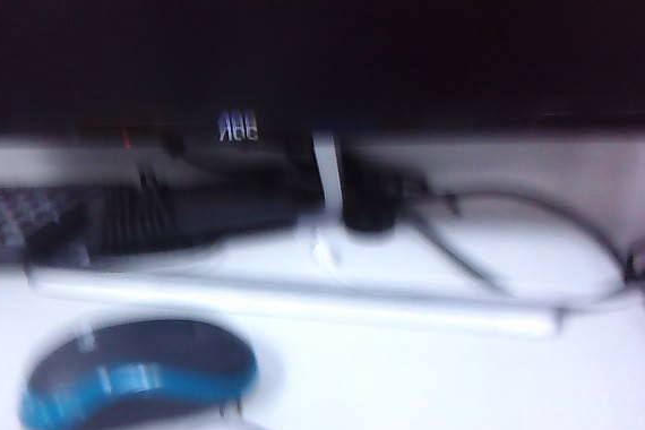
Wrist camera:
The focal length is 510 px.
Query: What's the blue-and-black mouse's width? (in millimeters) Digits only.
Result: 41
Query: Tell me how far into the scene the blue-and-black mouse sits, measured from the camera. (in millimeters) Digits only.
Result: 196
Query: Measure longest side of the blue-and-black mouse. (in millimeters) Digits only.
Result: 91
